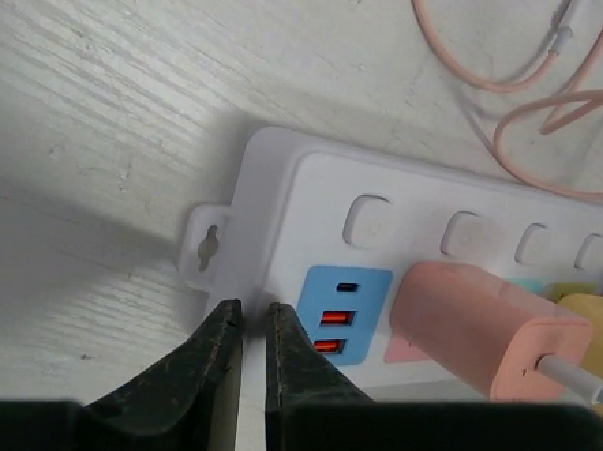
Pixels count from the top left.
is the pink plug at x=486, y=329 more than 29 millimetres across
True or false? True
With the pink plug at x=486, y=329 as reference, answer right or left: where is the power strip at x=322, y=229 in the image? Left
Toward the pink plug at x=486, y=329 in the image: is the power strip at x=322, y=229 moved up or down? Down
